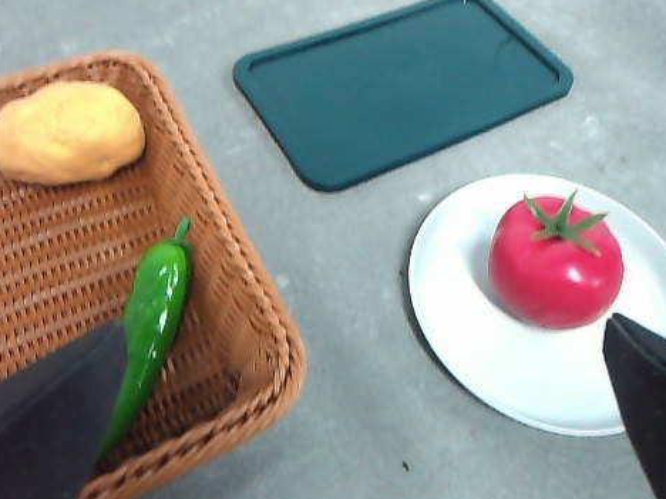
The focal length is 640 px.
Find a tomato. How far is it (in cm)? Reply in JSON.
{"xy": [554, 250], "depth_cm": 38.1}
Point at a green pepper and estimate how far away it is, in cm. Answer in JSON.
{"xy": [152, 310], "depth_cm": 36.2}
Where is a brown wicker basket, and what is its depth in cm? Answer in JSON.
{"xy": [13, 265], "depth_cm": 40.6}
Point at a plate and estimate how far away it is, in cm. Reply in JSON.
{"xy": [542, 377], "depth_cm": 39.6}
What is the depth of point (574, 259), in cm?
37.7
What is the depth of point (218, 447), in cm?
30.0
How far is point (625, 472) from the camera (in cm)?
36.6
